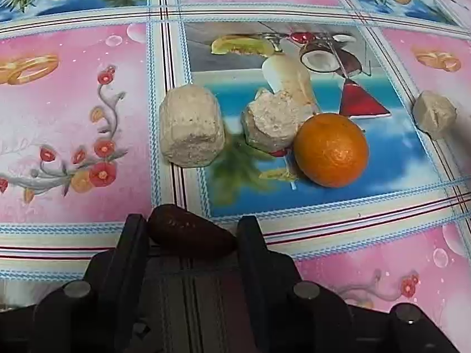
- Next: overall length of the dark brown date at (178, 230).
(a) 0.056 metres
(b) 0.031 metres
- b
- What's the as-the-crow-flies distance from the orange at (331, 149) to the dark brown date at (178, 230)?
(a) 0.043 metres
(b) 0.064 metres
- b
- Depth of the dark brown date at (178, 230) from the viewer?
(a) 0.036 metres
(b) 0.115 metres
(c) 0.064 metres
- b
